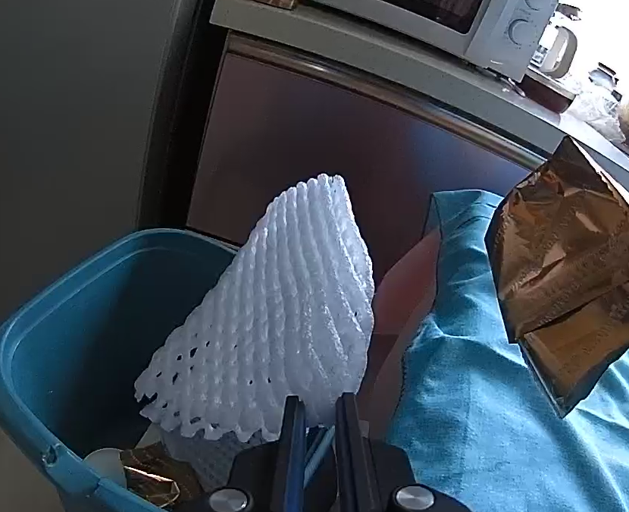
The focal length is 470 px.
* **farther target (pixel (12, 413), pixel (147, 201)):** pixel (147, 201)
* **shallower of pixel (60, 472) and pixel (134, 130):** pixel (60, 472)
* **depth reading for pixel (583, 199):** 13 cm
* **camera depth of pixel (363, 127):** 61 cm
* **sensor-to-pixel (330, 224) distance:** 17 cm
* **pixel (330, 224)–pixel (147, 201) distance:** 53 cm
